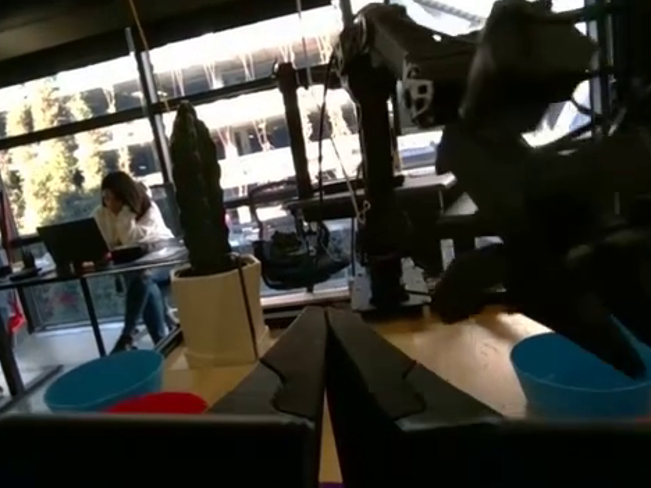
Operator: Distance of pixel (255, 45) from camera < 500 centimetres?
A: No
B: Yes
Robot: B
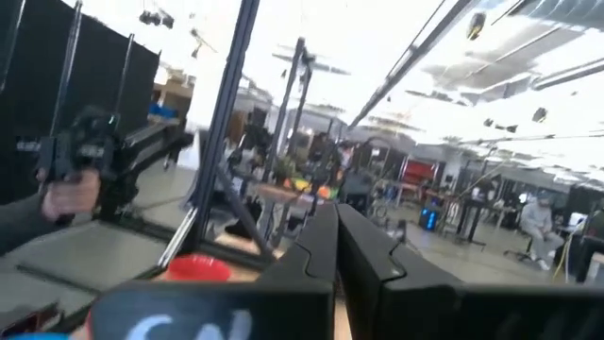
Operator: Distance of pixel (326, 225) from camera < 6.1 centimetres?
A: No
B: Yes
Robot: A
